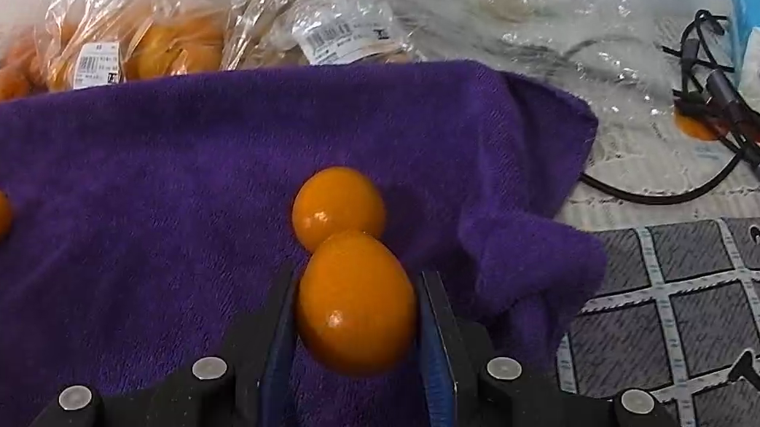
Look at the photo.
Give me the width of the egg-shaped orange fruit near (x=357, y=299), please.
2.9cm
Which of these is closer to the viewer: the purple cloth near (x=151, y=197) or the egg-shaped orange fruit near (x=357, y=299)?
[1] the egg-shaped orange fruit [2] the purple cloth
[1] the egg-shaped orange fruit
